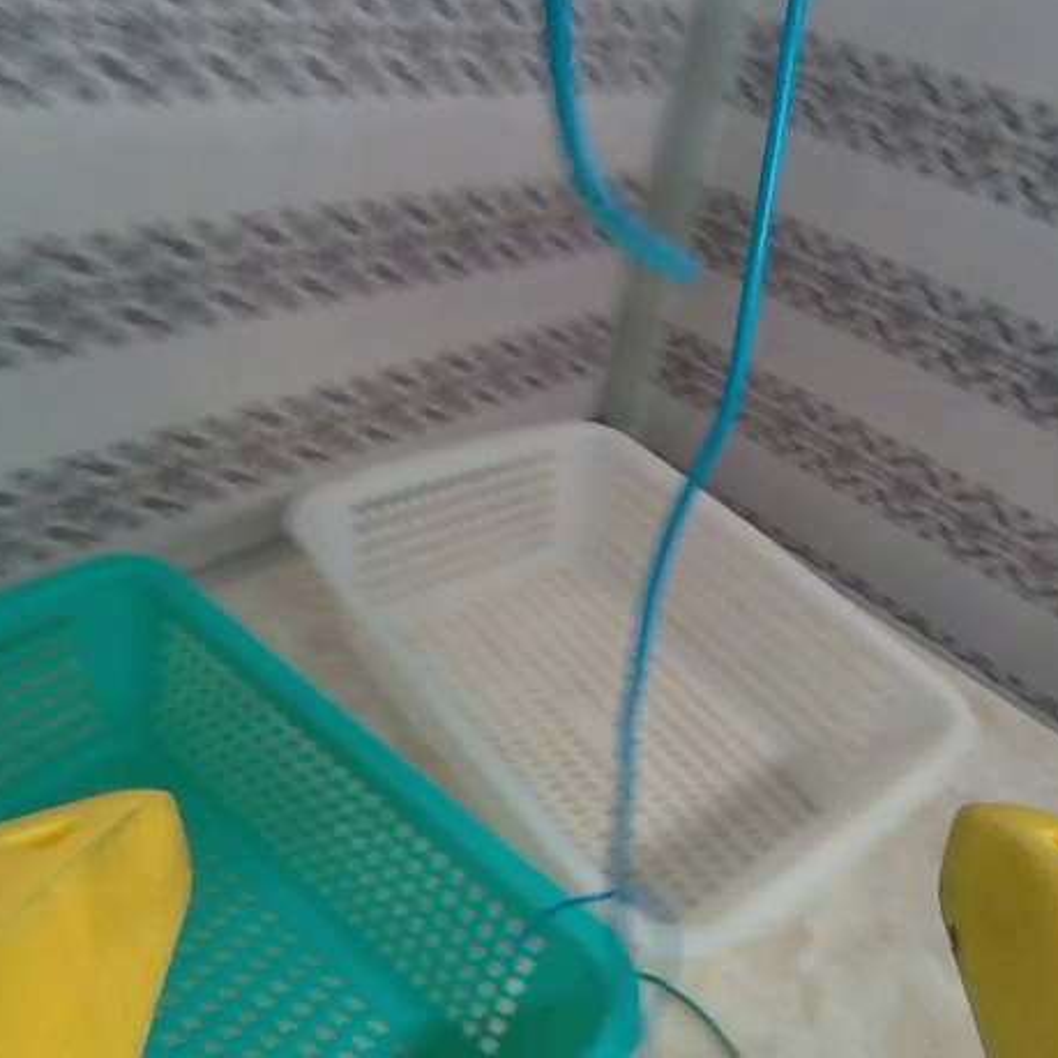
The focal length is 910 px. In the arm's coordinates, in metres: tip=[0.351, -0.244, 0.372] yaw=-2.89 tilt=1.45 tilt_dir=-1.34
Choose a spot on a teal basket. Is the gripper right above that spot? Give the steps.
Teal basket: pixel (356, 925)
Where the gripper would land: below the image
Error right in the image: about -0.036 m
Error up in the image: about 0.191 m
Image right, in the arm's axes = (cos(yaw), sin(yaw)) = (cos(-2.89), sin(-2.89)) = (-0.969, -0.249)
Image up, in the arm's axes = (-sin(yaw), cos(yaw)) = (0.249, -0.969)
Move = error right * image right + error up * image up = -0.036 * (-0.969, -0.249) + 0.191 * (0.249, -0.969) = (0.082, -0.176) m
New position = tip + move = (0.351, -0.244) + (0.082, -0.176) = (0.433, -0.420) m
Length of the move = sqrt(0.082^2 + (-0.176)^2) = 0.194 m
Lined up (within 0.02 m)? 0.194 >= 0.02, so no
